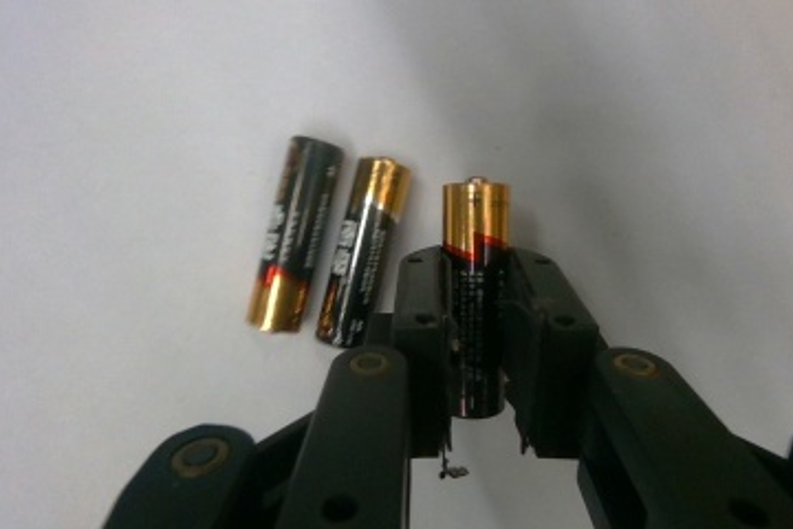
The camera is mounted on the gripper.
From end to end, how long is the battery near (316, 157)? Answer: 4.9 centimetres
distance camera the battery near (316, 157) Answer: 11.8 centimetres
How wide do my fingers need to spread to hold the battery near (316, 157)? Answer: 1.3 centimetres
